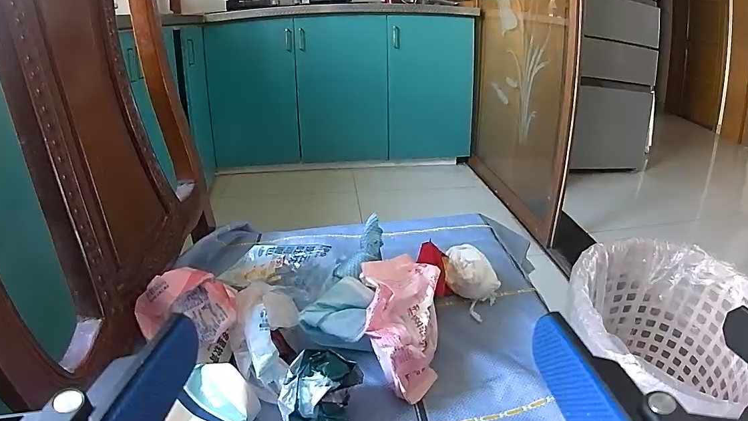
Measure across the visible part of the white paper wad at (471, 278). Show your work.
Physical span ≈ 5.0 cm
Edge pixels: (454, 292), (491, 264)
Span in pixels = √((491 − 454)² + (292 − 264)²) = 46 px
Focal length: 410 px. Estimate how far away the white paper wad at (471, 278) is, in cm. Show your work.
Distance from the camera = focal length × physical span / span in pixels = 410 × 5.0 / 46 = 44.6 cm
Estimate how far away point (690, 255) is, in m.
0.390
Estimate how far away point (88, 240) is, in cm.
26.1
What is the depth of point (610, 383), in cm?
7.5
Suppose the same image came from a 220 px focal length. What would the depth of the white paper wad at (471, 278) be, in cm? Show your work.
Distance from the camera = focal length × physical span / span in pixels = 220 × 5.0 / 46 = 23.9 cm
